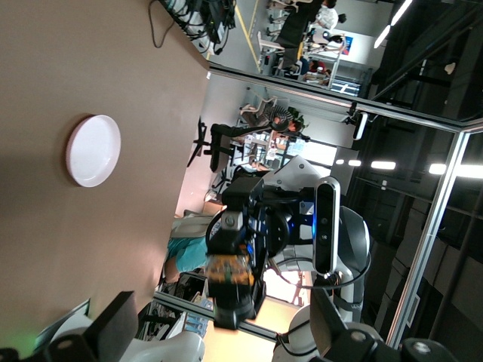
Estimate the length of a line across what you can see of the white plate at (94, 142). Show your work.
Actual size ≈ 18.1 cm
Edge pixels: (93, 116), (93, 186)
Size in pixels = 186 - 116 = 70 px
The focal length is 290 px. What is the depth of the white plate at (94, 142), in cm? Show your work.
Depth = focal length * actual size / size in pixels = 290 * 18.1 / 70 = 75.0 cm
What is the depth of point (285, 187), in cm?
43.4
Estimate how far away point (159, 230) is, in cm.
133.8
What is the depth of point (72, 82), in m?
0.614
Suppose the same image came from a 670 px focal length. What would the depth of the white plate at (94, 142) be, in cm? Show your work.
Depth = focal length * actual size / size in pixels = 670 * 18.1 / 70 = 173.2 cm
